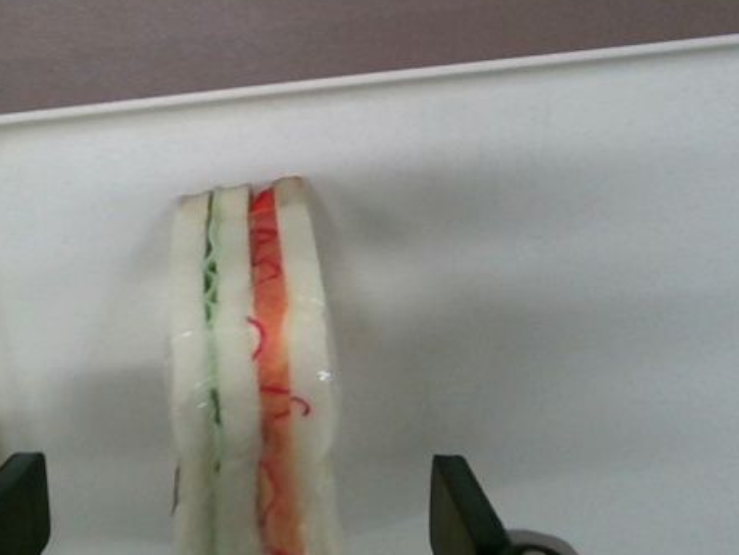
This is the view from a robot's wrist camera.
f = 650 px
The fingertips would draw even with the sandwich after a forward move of 2.7 cm.
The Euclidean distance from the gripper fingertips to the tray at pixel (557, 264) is 15.6 cm.
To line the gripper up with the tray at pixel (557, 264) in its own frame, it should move 11.7 cm right and 3.3 cm up.
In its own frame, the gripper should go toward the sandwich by 0.1 cm right and 0.1 cm up.
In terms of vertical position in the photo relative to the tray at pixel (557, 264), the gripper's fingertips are further down.
